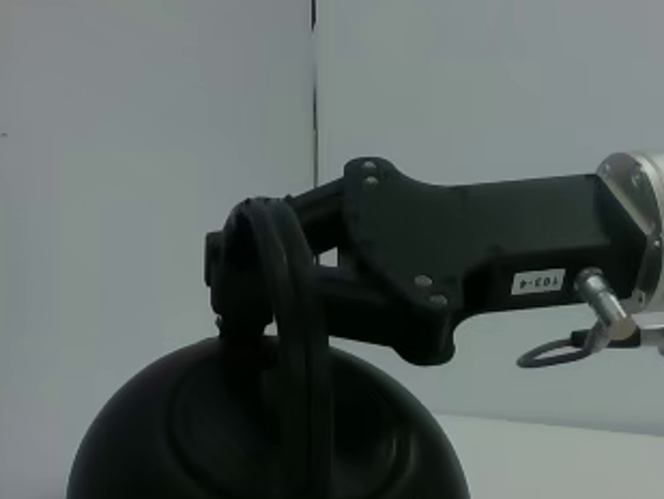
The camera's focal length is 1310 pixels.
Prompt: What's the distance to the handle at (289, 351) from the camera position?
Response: 35.7 cm

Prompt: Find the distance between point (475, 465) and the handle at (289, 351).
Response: 47.6 cm

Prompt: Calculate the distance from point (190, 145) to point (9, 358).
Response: 20.2 cm

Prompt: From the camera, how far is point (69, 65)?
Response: 71.2 cm

